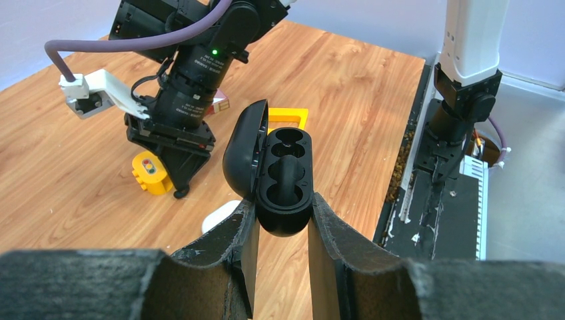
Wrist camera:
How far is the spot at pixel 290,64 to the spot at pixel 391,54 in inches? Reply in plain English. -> roughly 10.2 inches
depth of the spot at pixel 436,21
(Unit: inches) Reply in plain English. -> Roughly 26.4 inches.
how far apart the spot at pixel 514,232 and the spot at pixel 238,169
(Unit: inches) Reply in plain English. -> My estimate is 18.5 inches.
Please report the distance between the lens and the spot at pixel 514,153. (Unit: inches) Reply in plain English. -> It's 20.2 inches away.
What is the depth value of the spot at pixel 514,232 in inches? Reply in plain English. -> It's roughly 16.2 inches from the lens.
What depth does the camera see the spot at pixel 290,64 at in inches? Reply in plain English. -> It's roughly 25.4 inches from the lens.
